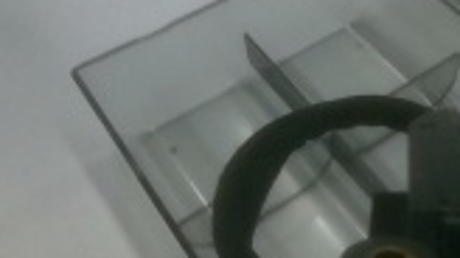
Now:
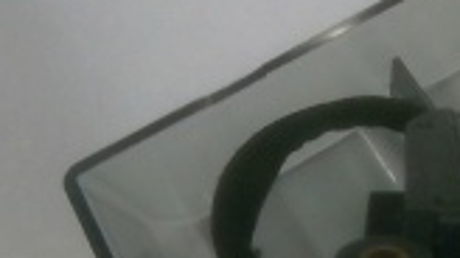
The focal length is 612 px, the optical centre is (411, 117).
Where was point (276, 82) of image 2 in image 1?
[176, 34]
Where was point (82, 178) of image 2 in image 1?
[82, 72]
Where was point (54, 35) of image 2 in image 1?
[54, 56]
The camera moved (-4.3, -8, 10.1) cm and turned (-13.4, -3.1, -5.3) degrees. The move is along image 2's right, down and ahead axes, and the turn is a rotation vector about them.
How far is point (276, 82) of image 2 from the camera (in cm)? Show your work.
Same point in image 1: (176, 34)
Lens distortion: small
Without the rotation = (176, 34) rotated by (13.4, 3.1, 5.3) degrees = (215, -138)
Parallax in y = -138 - 82 = -220 px
Pixels from centre = -138 - 117 = -255 px
Depth = (focal length · move down - pixels from centre · move ahead) / parallax = (612 · (-8) - (-255) · 10.1) / (-220) = (-4896 - (-2575.5)) / (-220) = -2320.5 / (-220) = 10.5 cm
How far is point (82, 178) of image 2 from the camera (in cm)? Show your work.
Same point in image 1: (82, 72)
Lens distortion: small
Without the rotation = (82, 72) rotated by (13.4, 3.1, 5.3) degrees = (120, -104)
Parallax in y = -104 - 178 = -282 px
Pixels from centre = -104 - 117 = -221 px
Depth = (focal length · move down - pixels from centre · move ahead) / parallax = (612 · (-8) - (-221) · 10.1) / (-282) = (-4896 - (-2232.1)) / (-282) = -2663.9 / (-282) = 9.4 cm
